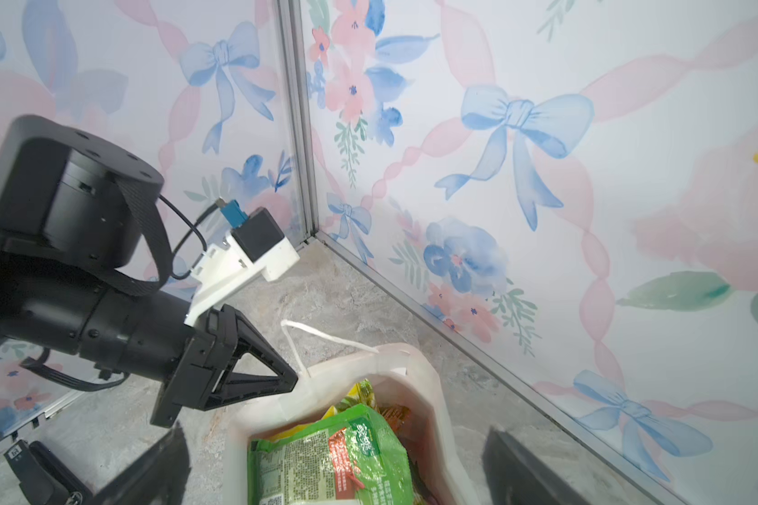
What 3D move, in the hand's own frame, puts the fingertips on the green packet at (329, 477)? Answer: left by 0.2 inches, down by 6.6 inches, forward by 3.7 inches
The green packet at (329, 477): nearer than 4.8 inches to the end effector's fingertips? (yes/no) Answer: no
